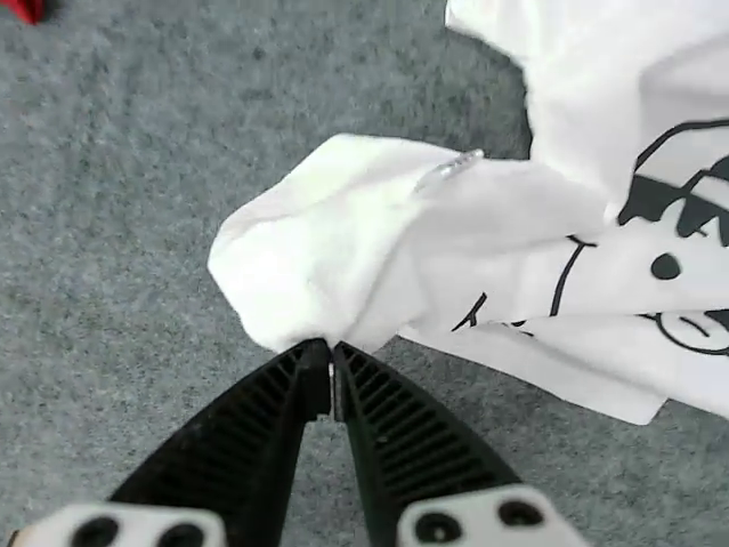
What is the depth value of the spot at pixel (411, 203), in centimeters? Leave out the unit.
15.4

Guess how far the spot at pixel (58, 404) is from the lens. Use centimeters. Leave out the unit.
24.2

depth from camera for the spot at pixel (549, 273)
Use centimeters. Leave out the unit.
20.0

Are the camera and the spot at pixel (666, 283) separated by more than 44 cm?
no

